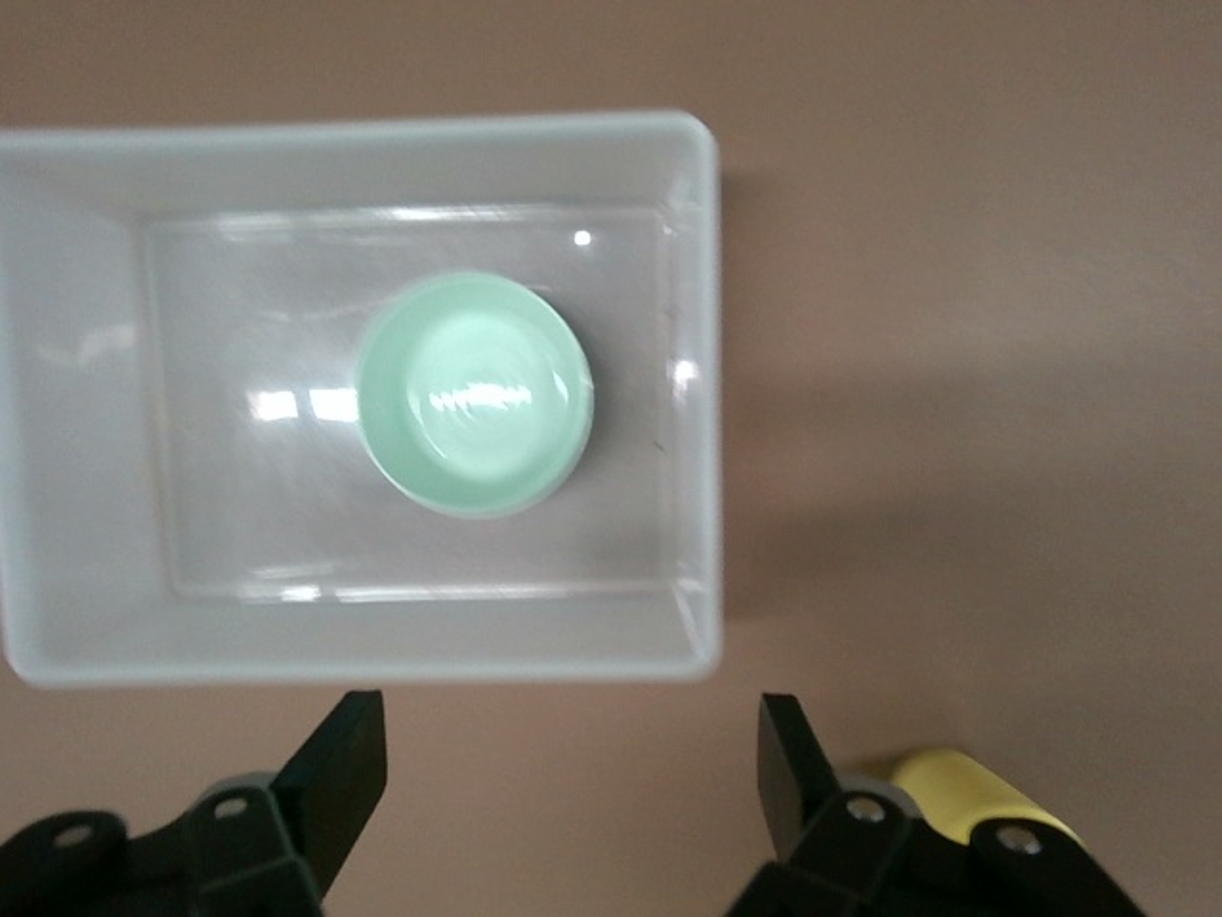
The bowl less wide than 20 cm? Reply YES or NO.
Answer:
YES
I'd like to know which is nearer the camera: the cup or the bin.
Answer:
The bin
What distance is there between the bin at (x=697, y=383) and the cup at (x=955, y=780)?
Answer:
25.9 cm
